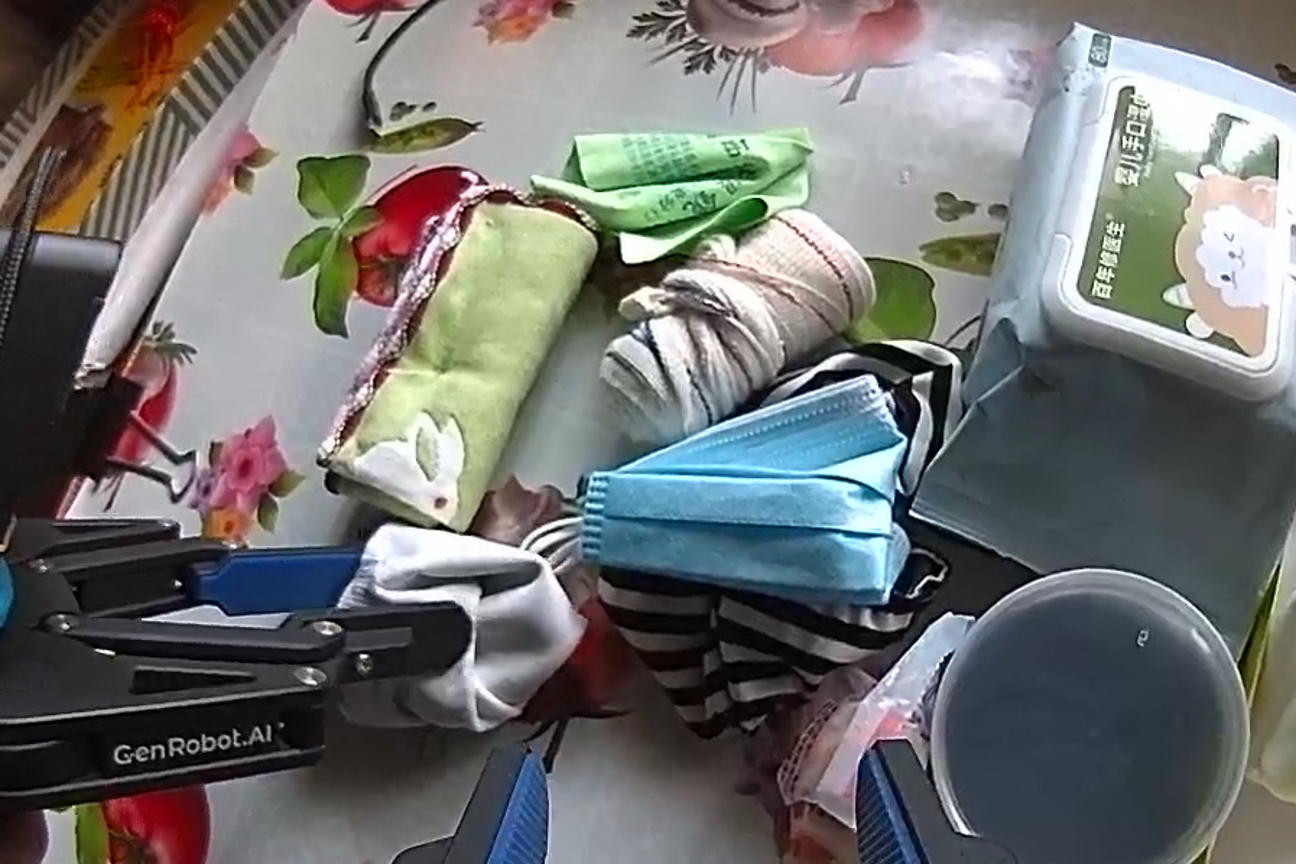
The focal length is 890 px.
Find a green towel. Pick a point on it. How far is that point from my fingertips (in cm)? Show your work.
Where the fingertips would meet: pixel (702, 781), depth ≈ 12.9 cm
Green towel: pixel (652, 191), depth ≈ 28.2 cm
Ahead = object depth − fingertip depth = 28.2 − 12.9 = 15.3 cm
Right of the fingertips ≈ -1.6 cm
Down from the fingertips ≈ -15.2 cm
Distance = √(ahead² + right² + down²) = √(15.3² + (-1.6)² + (-15.2)²) = 21.6 cm
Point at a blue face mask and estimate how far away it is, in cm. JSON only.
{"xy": [780, 497], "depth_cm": 21.1}
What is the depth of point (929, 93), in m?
0.293
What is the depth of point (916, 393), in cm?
23.3
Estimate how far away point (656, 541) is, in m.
0.228
